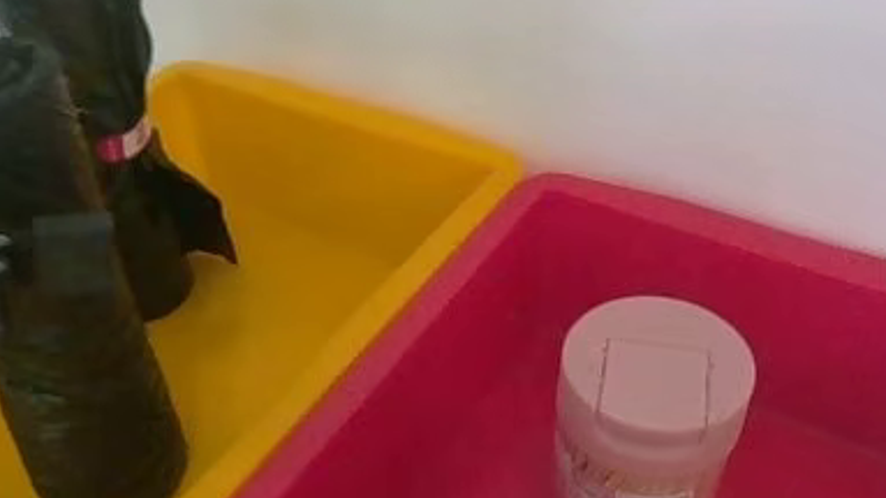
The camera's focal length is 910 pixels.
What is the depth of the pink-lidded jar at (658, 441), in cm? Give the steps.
Physical size ~ 4.6 cm
Edges: (559, 409), (726, 464)
Apparent size = sqrt((726 - 559)**2 + (464 - 409)**2) = 176 px
Depth = focal length * physical size / apparent size = 910 * 4.6 / 176 = 23.8 cm
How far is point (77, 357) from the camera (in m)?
0.266
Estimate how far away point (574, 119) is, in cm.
32.9
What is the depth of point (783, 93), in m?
0.277
